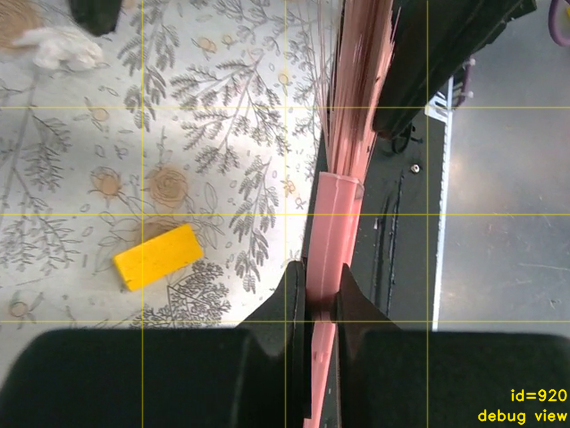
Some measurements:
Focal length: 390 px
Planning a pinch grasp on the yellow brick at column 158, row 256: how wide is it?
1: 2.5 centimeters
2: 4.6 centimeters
1
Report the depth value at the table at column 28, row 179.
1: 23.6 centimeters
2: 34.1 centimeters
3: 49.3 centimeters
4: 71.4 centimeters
1
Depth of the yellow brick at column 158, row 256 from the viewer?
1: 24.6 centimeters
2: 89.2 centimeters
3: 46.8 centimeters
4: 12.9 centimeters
1
